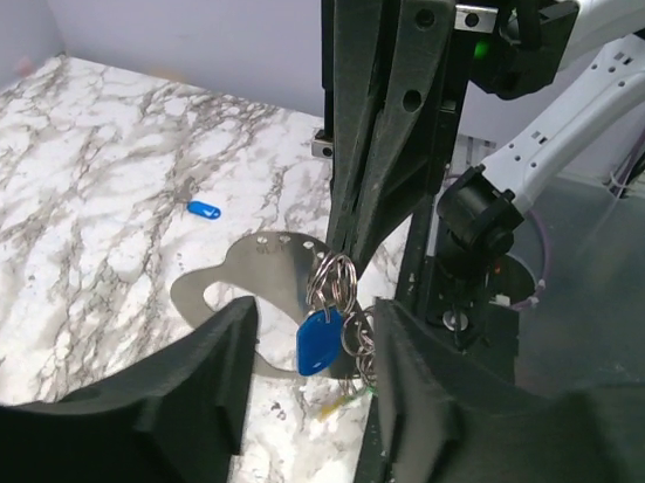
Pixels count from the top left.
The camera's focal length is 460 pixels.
Work out how far point 185,383 is from the camera's viewpoint. No need to be exact. Tell me briefly.
The distance from the camera to point 185,383 is 85 millimetres.
Say the depth of point 57,227. No need to be exact. Tell me briefly.
The range from the camera to point 57,227 is 595 millimetres.
How far does point 632,171 lie from the point of view of this shot? No need to be exact. Tell me briefly.
Measured from the camera, point 632,171 is 717 millimetres away.
